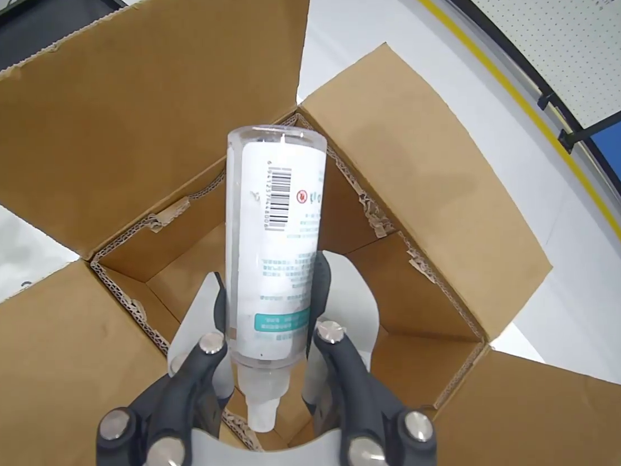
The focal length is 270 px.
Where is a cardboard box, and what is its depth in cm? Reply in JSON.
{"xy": [99, 138], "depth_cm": 14.3}
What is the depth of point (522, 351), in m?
0.469
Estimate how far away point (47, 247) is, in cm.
33.0
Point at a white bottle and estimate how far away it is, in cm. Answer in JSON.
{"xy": [275, 165], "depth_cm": 8.5}
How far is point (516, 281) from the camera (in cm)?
27.3
